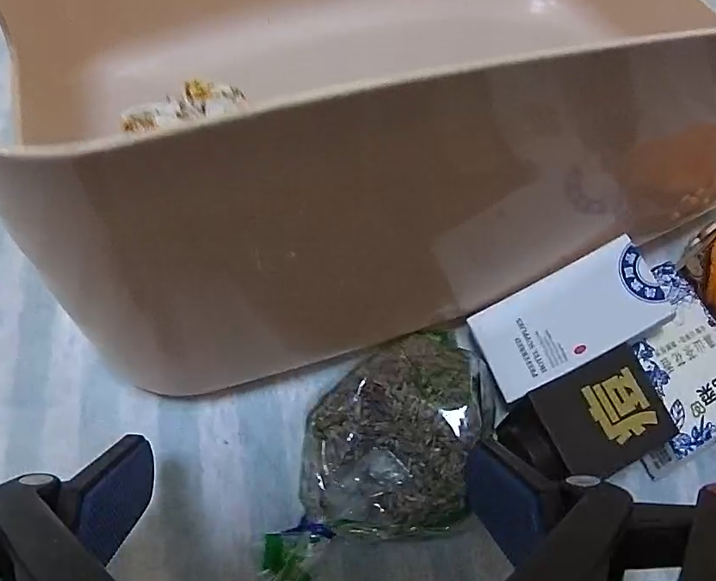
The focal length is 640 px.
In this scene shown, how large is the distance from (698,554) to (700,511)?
1.3 cm

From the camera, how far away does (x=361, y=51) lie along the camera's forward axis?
289mm

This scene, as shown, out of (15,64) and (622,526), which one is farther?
(15,64)

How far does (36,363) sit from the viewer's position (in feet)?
0.616

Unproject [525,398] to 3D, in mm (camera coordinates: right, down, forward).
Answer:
(46, 29, 171)

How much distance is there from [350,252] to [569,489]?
69 mm

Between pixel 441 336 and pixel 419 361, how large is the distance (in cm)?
1.6

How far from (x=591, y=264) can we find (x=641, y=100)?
0.226ft

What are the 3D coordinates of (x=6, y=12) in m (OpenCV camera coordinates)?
(-0.124, -0.100, 0.189)

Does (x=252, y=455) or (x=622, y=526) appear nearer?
(x=622, y=526)

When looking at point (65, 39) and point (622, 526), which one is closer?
point (622, 526)

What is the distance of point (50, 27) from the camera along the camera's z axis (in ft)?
0.760

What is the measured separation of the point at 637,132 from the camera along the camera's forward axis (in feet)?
0.474

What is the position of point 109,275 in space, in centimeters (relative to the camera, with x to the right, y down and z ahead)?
(-5.0, -0.3, 12.3)

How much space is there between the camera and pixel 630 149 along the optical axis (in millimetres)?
151

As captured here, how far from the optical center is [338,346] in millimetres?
185

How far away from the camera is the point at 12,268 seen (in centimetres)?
20.6

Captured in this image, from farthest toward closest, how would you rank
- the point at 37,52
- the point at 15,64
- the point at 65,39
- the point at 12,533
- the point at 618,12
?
1. the point at 618,12
2. the point at 65,39
3. the point at 37,52
4. the point at 15,64
5. the point at 12,533

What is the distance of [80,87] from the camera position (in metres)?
0.258

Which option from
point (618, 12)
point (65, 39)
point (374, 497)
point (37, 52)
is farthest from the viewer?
point (618, 12)

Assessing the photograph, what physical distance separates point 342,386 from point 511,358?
52 millimetres

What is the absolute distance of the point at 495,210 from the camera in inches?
5.88
